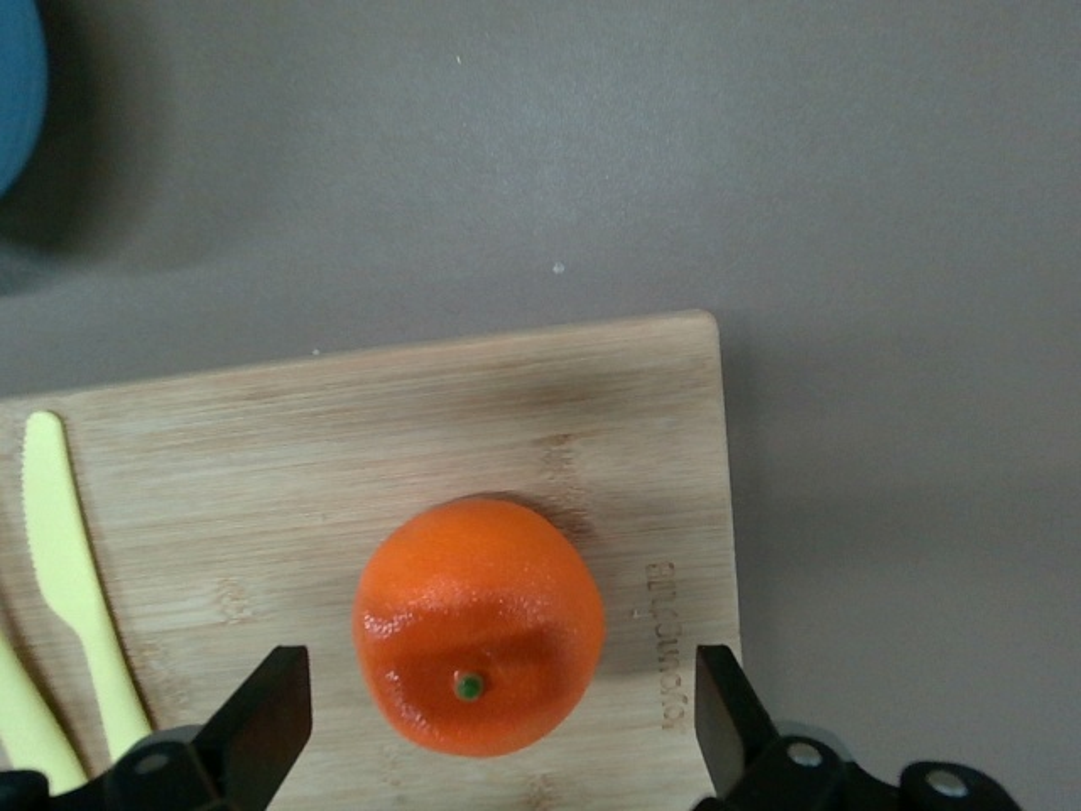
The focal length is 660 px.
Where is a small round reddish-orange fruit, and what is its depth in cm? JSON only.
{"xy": [482, 627], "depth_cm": 17.4}
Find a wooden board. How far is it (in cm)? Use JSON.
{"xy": [509, 424], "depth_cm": 22.0}
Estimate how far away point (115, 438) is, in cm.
22.3
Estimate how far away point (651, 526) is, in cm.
22.6
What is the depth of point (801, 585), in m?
0.243
